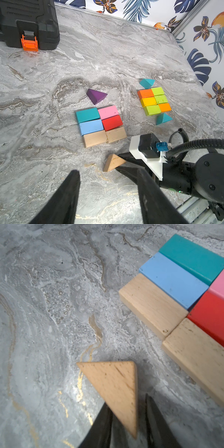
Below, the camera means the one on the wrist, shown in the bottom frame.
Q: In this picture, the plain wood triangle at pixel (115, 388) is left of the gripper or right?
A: left
